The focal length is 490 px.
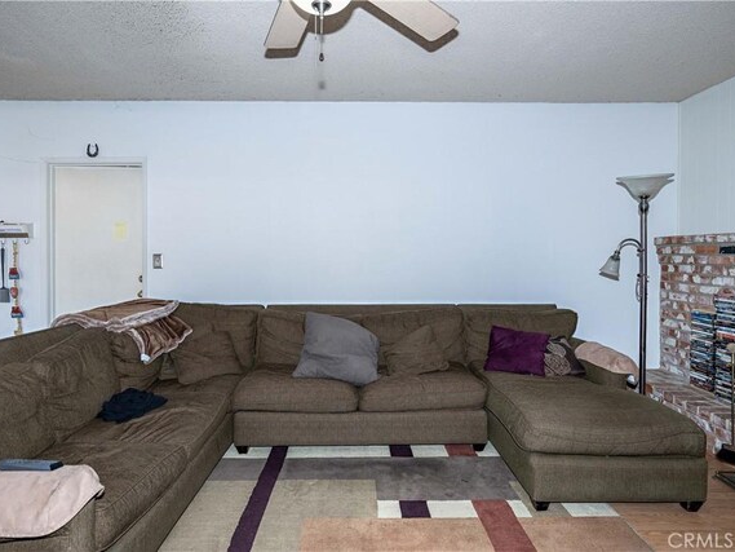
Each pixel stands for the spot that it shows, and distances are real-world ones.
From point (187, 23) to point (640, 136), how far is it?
363cm

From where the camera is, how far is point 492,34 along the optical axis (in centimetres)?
290

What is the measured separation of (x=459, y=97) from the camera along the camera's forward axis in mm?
4012

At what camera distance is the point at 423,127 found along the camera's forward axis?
4138 millimetres

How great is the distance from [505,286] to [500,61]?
1.79 meters

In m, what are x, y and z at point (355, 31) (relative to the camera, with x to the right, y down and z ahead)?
(-0.07, -1.42, 2.87)

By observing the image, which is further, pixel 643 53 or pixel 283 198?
pixel 283 198

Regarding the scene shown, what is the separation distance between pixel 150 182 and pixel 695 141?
446 centimetres

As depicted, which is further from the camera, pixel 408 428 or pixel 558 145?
pixel 558 145

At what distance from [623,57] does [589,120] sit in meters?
0.98

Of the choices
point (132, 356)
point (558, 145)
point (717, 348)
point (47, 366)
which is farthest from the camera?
point (558, 145)

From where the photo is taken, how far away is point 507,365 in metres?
3.41

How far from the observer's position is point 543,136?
419 centimetres

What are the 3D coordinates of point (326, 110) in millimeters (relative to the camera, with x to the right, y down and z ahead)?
(-346, -1379, 4116)

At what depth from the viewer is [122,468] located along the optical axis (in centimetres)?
192

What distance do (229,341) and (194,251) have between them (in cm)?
104

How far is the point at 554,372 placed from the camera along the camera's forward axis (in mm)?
3348

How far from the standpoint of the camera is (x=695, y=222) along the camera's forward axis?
3.99m

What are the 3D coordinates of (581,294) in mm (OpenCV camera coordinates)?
(1823, 154, 4235)

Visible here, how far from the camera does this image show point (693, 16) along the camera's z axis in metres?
2.68

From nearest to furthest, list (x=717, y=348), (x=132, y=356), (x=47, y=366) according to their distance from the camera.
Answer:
(x=47, y=366) → (x=132, y=356) → (x=717, y=348)

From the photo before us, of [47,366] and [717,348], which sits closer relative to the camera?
[47,366]

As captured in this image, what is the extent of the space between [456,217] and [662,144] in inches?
73.1
